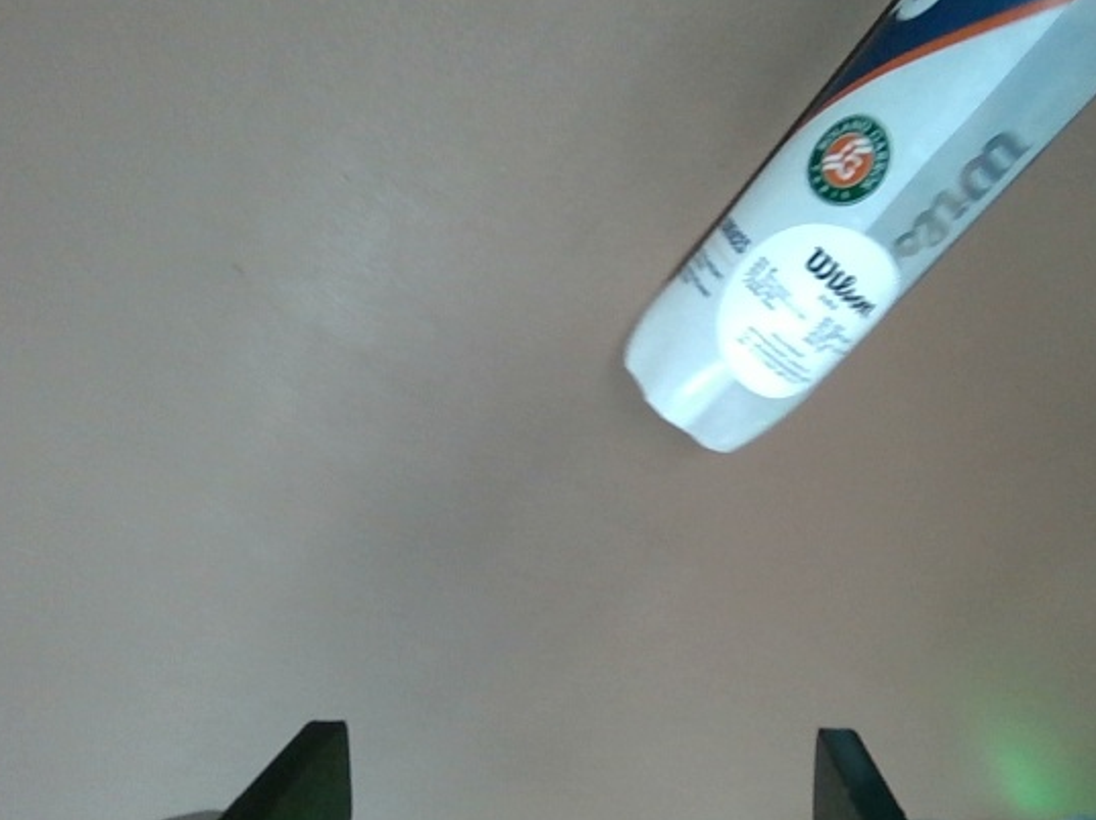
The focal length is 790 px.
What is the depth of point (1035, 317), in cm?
36.7
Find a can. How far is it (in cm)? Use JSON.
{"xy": [978, 68], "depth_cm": 25.0}
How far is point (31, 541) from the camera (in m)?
0.45
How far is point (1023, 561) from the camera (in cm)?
44.4
